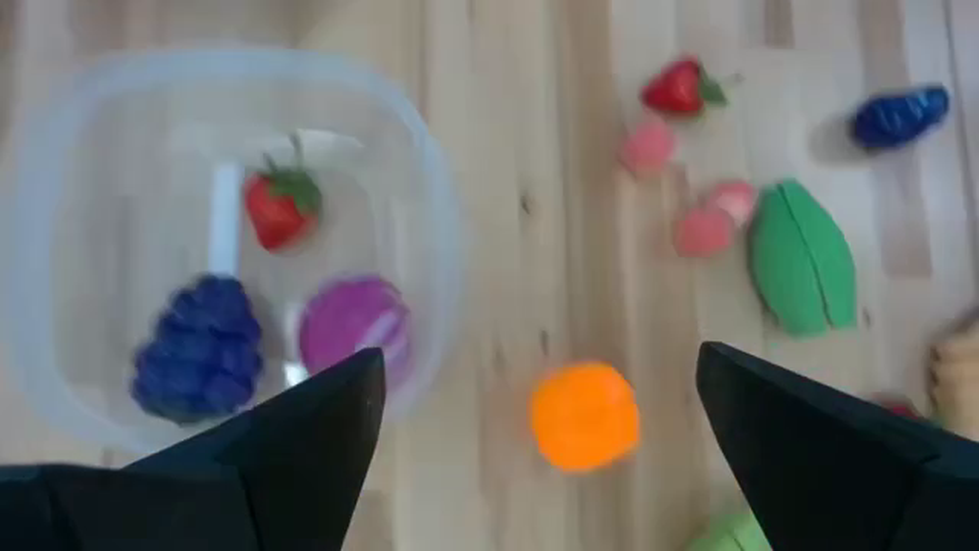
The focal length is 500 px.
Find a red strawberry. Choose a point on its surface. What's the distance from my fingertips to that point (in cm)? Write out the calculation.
Where the fingertips would meet: at (540, 367), depth ≈ 11.0 cm
Red strawberry: at (681, 89), depth ≈ 27.7 cm
Forward = object depth - fingertip depth = 27.7 - 11.0 = 16.7 cm
Right of the fingertips ≈ 9.5 cm
Down from the fingertips ≈ -12.6 cm
Straight-line distance = √(forward² + right² + down²) = √(16.7² + 9.5² + (-12.6)²) = 23.0 cm
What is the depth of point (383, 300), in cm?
21.1
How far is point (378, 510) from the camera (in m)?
0.24
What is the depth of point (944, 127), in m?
0.34
